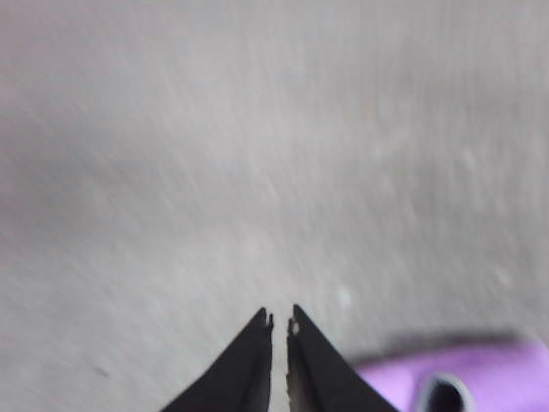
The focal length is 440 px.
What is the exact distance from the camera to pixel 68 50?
0.970 feet

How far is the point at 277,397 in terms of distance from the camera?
272 millimetres

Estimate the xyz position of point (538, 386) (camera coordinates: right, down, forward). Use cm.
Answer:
(17.7, 12.1, 29.6)

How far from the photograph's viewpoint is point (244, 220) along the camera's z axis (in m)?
0.296

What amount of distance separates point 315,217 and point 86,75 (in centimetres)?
17.8

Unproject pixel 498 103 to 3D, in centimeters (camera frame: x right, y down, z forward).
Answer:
(18.5, -8.5, 36.9)

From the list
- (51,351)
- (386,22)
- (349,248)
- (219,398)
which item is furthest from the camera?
(386,22)

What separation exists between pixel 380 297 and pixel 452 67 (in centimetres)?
20.1

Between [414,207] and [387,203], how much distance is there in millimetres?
22

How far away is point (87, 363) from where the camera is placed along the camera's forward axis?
0.254 meters

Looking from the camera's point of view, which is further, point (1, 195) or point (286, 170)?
point (286, 170)

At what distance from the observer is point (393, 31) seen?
14.20 inches

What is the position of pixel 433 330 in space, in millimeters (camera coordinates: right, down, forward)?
(110, 86, 307)

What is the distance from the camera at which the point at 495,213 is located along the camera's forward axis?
34.2 centimetres

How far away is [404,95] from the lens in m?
0.349

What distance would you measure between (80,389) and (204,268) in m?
0.095

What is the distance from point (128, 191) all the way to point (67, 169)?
38mm

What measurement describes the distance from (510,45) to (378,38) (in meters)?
0.125

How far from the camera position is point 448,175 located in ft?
1.119

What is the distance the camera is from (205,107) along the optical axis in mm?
309

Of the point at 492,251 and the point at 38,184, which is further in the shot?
the point at 492,251

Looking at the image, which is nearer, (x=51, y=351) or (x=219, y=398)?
(x=219, y=398)

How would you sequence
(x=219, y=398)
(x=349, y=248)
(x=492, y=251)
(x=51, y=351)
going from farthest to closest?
(x=492, y=251)
(x=349, y=248)
(x=51, y=351)
(x=219, y=398)
